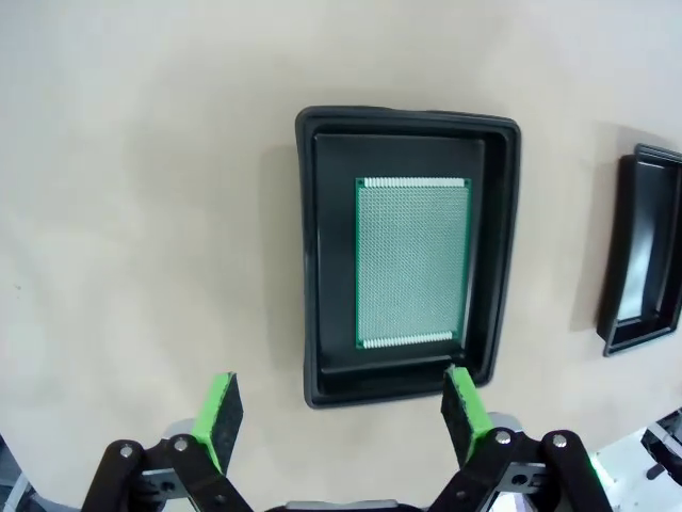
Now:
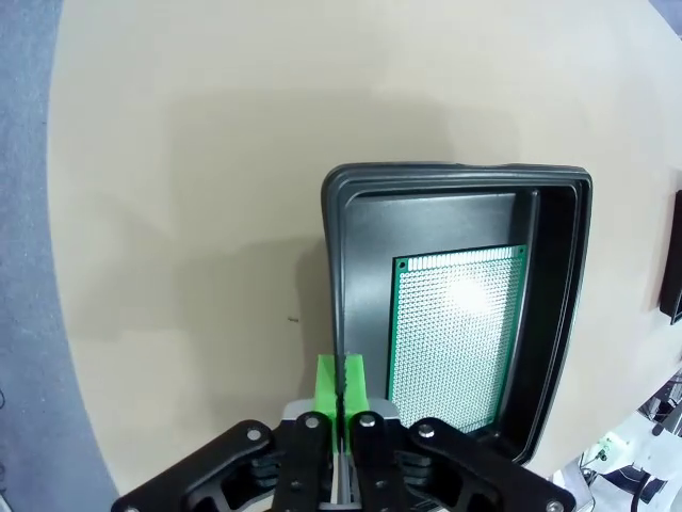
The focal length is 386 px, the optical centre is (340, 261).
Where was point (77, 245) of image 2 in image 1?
out of view
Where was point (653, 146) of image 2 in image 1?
[520, 87]
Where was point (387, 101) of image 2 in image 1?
[37, 138]
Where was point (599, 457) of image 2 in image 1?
hidden
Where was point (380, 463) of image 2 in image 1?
on the gripper
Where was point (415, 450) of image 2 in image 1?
on the gripper
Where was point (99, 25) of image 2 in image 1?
out of view
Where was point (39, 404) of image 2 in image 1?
hidden
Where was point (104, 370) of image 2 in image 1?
out of view
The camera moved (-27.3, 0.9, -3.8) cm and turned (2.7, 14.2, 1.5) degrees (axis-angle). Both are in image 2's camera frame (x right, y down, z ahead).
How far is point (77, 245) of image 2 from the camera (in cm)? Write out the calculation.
Match in image 1: out of view, so can't triangulate
Depth by eye ≈ 13.9 cm
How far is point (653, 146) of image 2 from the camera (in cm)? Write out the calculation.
Match in image 1: (520, 87)
Lens distortion: too large to triangulate
Depth by eye ≈ 30.2 cm
